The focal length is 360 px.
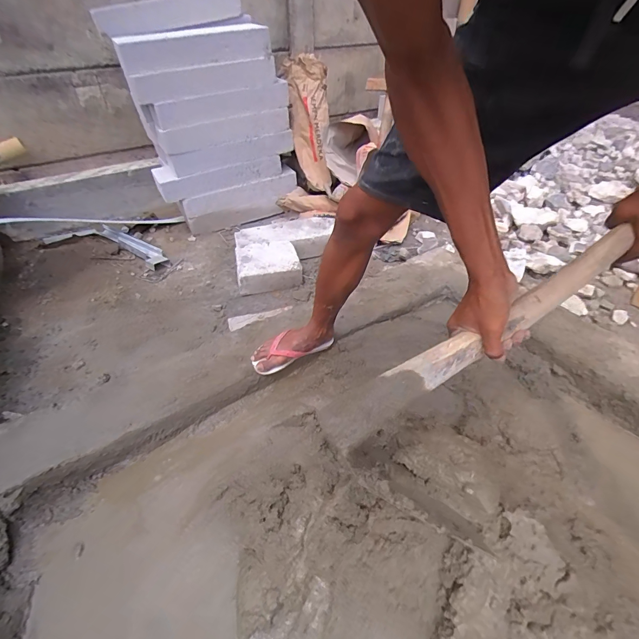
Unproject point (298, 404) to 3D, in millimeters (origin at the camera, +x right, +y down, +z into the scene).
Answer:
(-54, 223, 928)

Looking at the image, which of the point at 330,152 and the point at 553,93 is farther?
the point at 330,152

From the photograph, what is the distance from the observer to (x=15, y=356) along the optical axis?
1150 millimetres

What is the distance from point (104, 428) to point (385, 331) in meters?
0.776

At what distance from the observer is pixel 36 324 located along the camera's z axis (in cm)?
125.9

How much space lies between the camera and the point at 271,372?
0.967m

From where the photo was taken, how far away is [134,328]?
1.235 metres

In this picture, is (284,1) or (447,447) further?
(284,1)

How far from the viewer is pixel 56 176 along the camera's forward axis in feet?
5.895

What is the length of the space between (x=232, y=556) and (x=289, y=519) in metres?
0.139

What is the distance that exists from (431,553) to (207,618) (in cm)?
42.7

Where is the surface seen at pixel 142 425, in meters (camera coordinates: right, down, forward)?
(-0.422, 0.252, 0.845)

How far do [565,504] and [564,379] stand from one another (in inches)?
14.06

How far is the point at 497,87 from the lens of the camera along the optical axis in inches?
16.98

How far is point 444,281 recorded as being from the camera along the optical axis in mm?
1258

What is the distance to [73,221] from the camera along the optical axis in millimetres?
1691

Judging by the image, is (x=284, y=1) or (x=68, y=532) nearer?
(x=68, y=532)

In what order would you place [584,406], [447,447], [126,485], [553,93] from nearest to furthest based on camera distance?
[553,93], [447,447], [126,485], [584,406]

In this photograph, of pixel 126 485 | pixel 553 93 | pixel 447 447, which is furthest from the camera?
pixel 126 485

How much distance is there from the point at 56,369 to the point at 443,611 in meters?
1.191

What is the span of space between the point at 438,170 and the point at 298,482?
0.668 metres

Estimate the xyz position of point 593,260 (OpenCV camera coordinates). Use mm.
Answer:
(362, -78, 470)

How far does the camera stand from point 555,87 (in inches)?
16.46
